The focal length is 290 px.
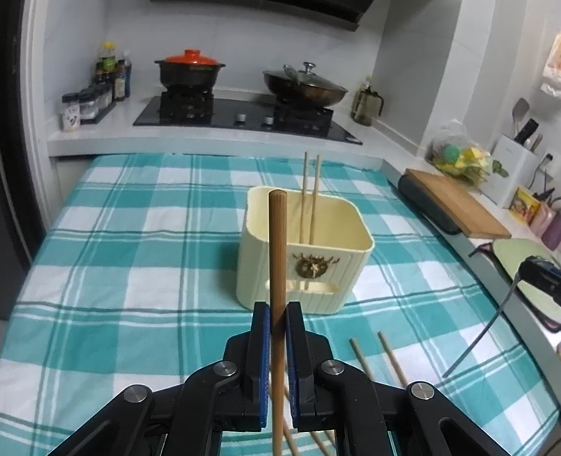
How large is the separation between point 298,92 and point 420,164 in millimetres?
494

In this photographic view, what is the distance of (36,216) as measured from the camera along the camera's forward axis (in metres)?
0.618

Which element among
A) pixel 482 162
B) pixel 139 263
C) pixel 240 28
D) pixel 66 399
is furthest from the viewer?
pixel 240 28

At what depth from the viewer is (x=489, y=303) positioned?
481mm

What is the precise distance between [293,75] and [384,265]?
56.1cm

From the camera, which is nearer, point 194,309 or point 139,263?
point 194,309

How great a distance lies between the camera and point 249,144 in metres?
0.758

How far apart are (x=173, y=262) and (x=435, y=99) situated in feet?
3.347

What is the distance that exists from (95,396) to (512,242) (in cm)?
88.3

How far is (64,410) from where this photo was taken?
198 millimetres

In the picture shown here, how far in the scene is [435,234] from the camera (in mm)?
669

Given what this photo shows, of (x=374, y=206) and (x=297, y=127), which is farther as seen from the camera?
(x=297, y=127)

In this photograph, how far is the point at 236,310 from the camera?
0.374 m

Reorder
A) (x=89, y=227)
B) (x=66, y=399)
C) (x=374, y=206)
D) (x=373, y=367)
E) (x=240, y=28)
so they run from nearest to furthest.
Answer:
(x=66, y=399)
(x=373, y=367)
(x=89, y=227)
(x=374, y=206)
(x=240, y=28)

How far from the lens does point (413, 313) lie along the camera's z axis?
0.432 meters

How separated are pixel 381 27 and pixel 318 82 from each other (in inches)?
24.93

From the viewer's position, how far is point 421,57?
91.7 cm

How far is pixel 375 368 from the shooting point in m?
0.337

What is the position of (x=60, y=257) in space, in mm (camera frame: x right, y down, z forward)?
(-348, 44, 364)

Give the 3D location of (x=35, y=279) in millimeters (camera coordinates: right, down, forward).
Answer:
(-367, 74, 315)

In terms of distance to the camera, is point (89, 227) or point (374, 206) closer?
point (89, 227)

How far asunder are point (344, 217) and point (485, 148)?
0.852 metres

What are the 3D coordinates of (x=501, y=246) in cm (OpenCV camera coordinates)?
(52.1, 3.8, 53.9)
